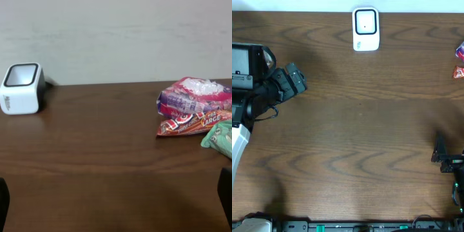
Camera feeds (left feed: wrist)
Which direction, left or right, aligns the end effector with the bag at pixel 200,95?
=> right
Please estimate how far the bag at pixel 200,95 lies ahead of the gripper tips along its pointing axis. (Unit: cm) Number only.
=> 29.0
